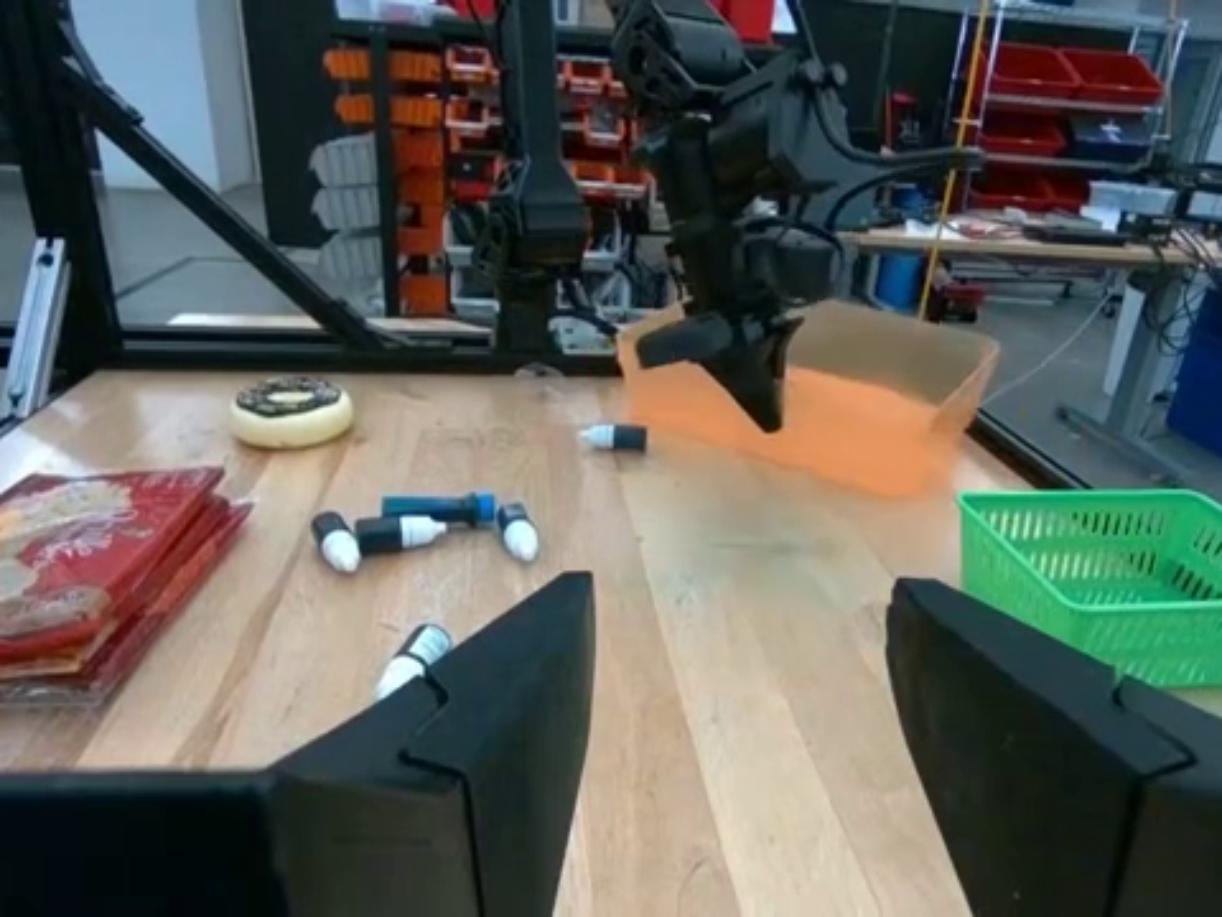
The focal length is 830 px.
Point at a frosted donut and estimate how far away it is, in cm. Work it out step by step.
Pixel: (294, 408)
Endpoints: (230, 412), (352, 412)
Size in the image = 352 - 230 = 122 px
Physical size ≈ 8.1 cm
Depth = focal length × physical size / size in the image = 830 × 8.1 / 122 = 55.1 cm
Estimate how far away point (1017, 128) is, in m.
4.707
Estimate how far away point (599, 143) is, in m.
2.244
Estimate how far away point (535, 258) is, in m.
0.699
